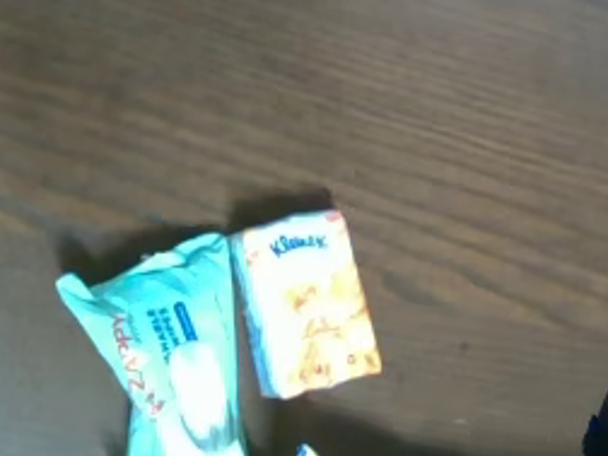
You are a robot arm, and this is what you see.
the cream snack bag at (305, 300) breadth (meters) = 0.05
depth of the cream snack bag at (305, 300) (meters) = 0.34
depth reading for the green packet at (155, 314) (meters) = 0.32
